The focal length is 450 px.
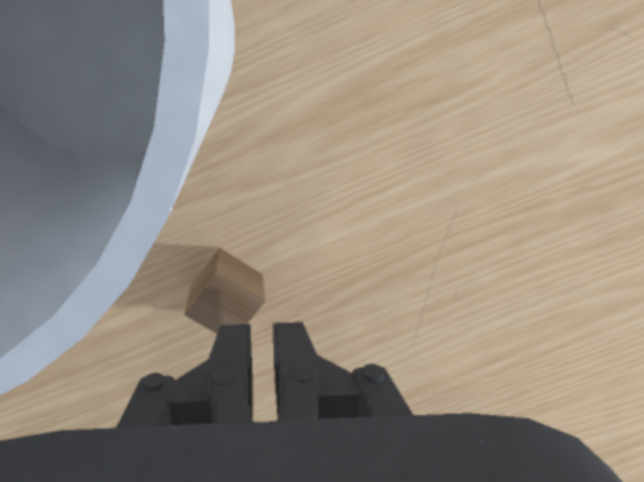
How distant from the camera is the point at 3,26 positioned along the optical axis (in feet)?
0.351

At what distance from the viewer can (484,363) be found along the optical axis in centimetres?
18.3

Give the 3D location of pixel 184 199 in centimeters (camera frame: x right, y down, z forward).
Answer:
(-4.4, -1.3, 13.9)

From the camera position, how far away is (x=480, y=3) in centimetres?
13.1

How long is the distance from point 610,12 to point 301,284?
0.123m

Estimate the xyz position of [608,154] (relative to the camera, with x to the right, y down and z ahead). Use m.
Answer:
(0.090, -0.028, 0.157)

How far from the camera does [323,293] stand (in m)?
0.160

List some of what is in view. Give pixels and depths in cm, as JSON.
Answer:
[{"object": "block", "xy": [224, 293], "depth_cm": 13.4}]

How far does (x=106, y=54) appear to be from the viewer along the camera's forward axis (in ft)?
0.376

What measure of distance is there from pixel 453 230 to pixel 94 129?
11.8cm

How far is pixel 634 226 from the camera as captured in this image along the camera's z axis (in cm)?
16.9

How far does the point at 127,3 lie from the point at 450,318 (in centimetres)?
14.6

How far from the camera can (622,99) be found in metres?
0.150

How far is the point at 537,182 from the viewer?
0.514ft
